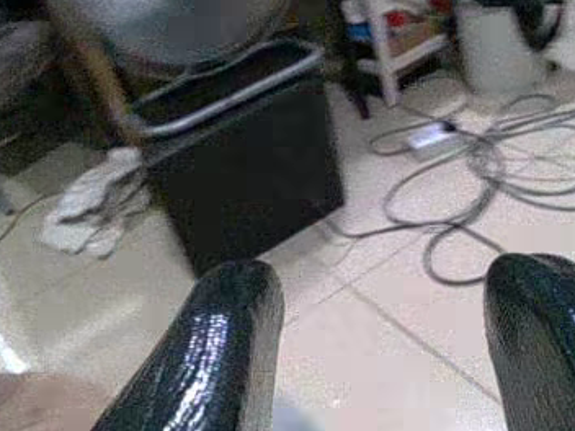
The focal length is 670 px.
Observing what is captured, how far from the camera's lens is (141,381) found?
0.069 metres

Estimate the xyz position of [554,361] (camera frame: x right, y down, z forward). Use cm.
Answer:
(3.0, 1.6, 7.2)

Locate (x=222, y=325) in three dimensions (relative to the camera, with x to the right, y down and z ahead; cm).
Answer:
(-0.7, 1.2, 7.4)

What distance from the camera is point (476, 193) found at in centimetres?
134.6

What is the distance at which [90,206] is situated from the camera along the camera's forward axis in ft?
5.222

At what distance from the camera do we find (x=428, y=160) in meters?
1.491

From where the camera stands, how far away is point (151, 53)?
122.7 centimetres

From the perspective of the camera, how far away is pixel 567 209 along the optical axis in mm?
1226

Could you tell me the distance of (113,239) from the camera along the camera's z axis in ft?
5.148

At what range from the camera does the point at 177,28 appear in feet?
4.003

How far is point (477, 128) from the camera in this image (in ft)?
5.054

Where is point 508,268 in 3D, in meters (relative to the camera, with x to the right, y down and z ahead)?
(0.031, 0.007, 0.092)
